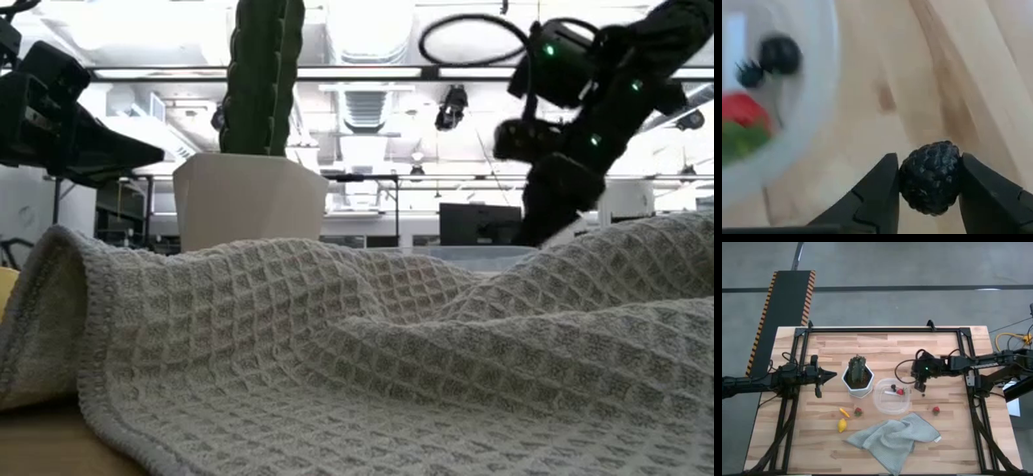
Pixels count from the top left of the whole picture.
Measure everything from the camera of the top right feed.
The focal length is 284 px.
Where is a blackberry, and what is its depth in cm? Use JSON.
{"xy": [930, 177], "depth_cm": 9.7}
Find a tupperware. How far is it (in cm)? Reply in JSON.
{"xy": [819, 93], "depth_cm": 17.8}
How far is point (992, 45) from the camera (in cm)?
19.9
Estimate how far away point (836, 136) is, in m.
0.172
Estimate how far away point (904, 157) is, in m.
0.172
